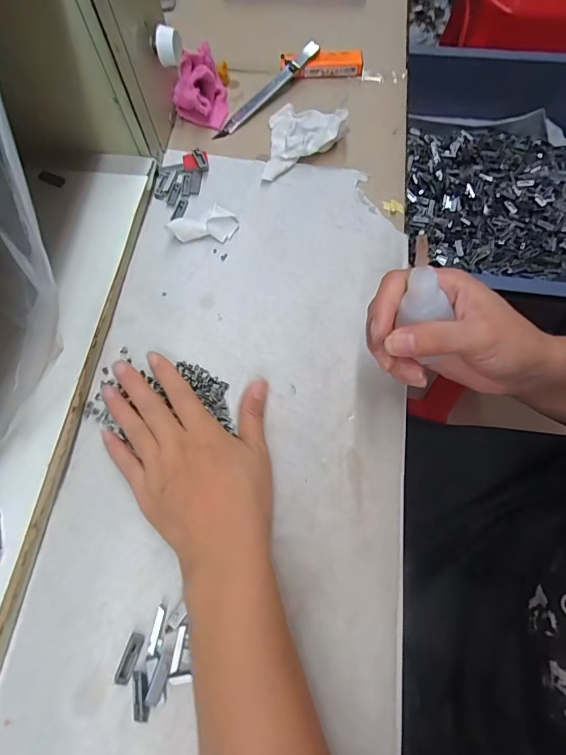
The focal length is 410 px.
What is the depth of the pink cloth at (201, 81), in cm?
37.5
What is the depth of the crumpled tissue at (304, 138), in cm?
36.6
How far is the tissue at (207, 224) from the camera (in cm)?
34.0
